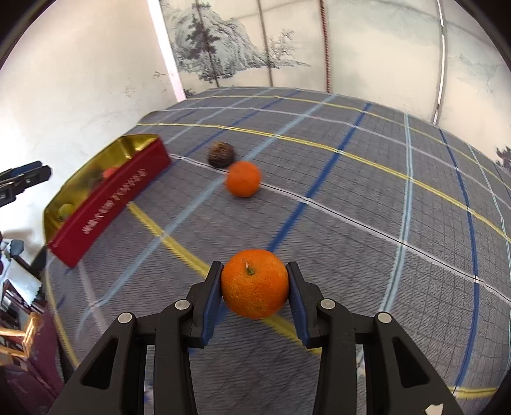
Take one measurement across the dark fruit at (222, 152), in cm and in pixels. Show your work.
Actual size ≈ 3.7 cm
Edge pixels: (218, 169), (226, 142)
Size in the image = √((226 − 218)² + (169 − 142)²) = 28 px
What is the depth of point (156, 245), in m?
0.179
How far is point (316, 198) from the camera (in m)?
0.189
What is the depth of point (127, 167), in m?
0.219
